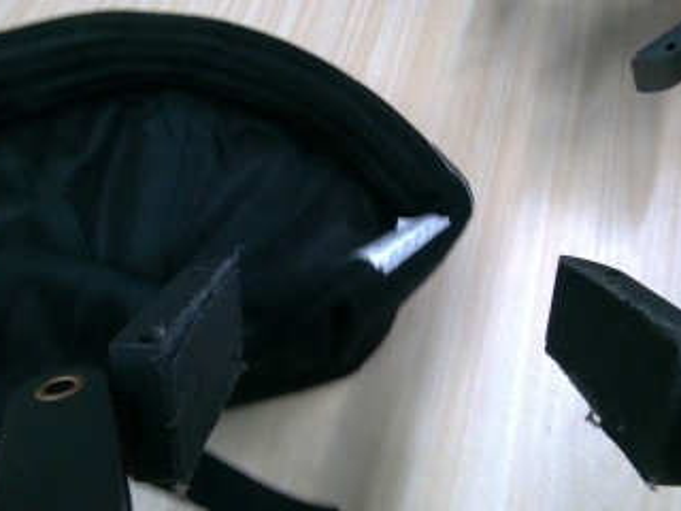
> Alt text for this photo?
A dark fabric item with a white tag lies on a pale wood-grain surface, with black gripper parts in the foreground.
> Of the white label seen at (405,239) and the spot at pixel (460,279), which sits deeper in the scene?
The more distant is the spot at pixel (460,279).
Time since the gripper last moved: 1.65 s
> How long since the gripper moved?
1.65 s
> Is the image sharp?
No, it's somewhat blurry
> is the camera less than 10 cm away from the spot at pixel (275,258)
no
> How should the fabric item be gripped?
Gently pinch a fold of the cloth
